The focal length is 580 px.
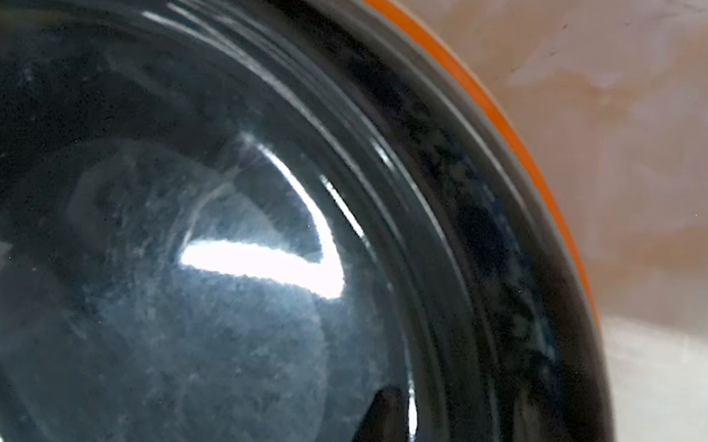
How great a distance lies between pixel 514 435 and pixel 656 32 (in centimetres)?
6.6

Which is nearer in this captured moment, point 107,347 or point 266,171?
point 266,171

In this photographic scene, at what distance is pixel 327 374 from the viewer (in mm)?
116

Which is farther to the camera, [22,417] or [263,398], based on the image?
[22,417]

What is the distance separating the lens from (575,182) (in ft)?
0.352

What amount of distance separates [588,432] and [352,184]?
0.051 m

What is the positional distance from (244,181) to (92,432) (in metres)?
0.065

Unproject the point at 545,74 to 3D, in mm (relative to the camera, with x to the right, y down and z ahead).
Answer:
(36, -25, 102)

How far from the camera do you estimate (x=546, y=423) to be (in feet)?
0.280

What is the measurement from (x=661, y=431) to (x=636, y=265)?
0.115 ft

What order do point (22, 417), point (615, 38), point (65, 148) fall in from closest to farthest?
point (615, 38) → point (65, 148) → point (22, 417)

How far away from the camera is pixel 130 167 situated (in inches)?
4.48

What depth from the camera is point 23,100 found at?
113 mm

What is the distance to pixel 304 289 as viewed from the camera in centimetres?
11.1

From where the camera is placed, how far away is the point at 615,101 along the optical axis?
98 mm

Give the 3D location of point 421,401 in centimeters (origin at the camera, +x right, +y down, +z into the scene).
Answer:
(1.2, 2.6, 10.0)

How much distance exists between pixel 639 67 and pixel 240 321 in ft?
0.281

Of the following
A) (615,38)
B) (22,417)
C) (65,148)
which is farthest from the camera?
(22,417)

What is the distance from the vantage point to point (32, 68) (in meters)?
0.108

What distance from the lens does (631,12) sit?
0.091 meters

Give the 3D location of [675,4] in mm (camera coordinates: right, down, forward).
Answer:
(55, -34, 87)
